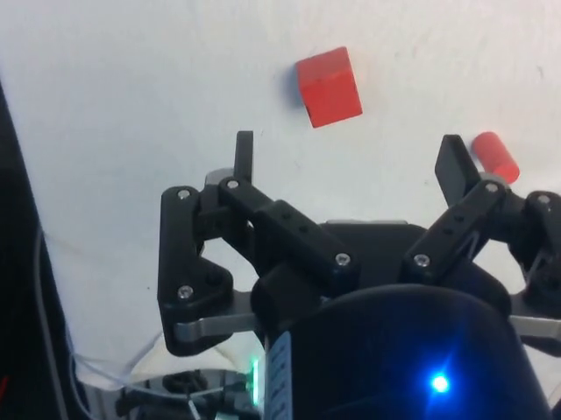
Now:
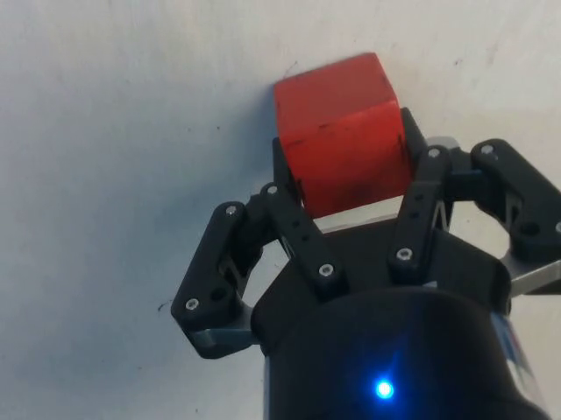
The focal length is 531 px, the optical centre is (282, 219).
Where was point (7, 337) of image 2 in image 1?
[139, 190]
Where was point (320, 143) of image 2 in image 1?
[323, 83]
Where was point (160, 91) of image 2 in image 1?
[248, 54]
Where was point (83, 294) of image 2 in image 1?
[187, 167]
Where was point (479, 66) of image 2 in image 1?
[409, 56]
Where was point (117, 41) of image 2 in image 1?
[232, 28]
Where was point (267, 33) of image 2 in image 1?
[304, 30]
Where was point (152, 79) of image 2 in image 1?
[245, 48]
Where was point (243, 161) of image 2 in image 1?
[284, 96]
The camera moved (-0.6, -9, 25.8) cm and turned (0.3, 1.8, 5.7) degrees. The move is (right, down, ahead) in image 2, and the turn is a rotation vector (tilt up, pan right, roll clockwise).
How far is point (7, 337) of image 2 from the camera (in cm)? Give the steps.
In image 1: (139, 190)
Lens distortion: small
Corrected for the turn = (139, 190) rotated by (-0.3, -1.8, -5.7) degrees = (119, 208)
Shift in y = 208 - 337 = -129 px
Pixels from centre = 208 - 219 = -11 px
Depth = (focal length * move down - pixels from centre * move ahead) / shift = (531 * (-9) - (-11) * 25.8) / (-129) = (-4779 - (-283.8)) / (-129) = -4495.2 / (-129) = 34.8 cm
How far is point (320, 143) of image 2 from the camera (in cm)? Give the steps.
In image 1: (323, 83)
Lens distortion: small
Corrected for the turn = (323, 83) rotated by (-0.3, -1.8, -5.7) degrees = (293, 84)
Shift in y = 84 - 143 = -59 px
Pixels from centre = 84 - 219 = -135 px
Depth = (focal length * move down - pixels from centre * move ahead) / shift = (531 * (-9) - (-135) * 25.8) / (-59) = (-4779 - (-3483)) / (-59) = -1296 / (-59) = 22.0 cm
